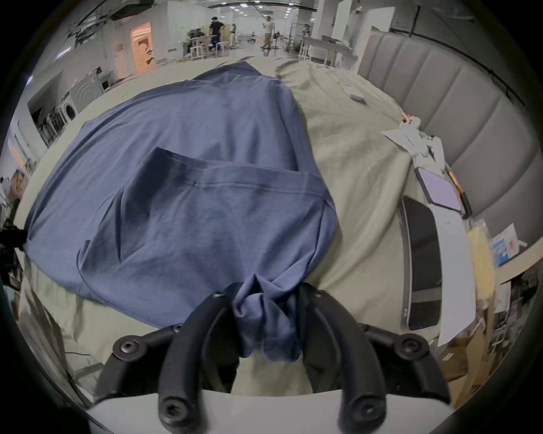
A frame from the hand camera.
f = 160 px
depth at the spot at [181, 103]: 9 in
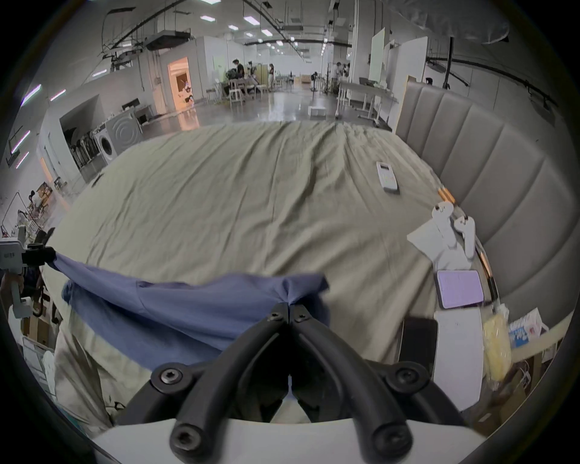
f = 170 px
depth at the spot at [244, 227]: 13 in
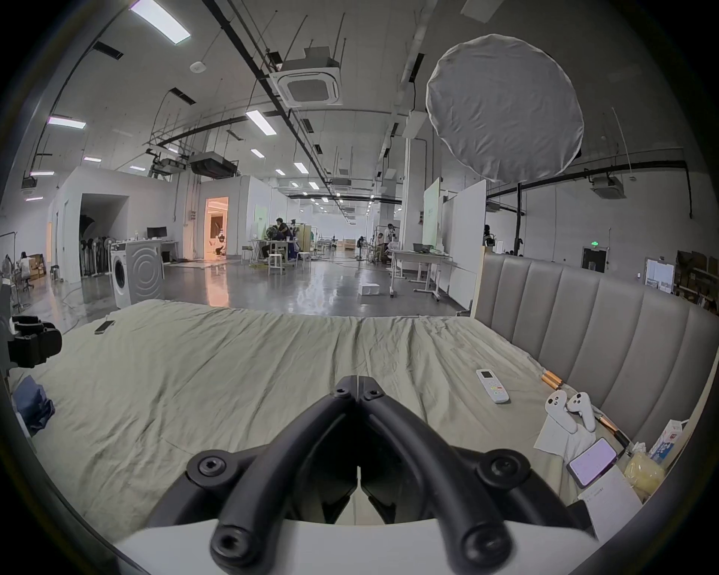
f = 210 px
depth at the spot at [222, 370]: 19 in
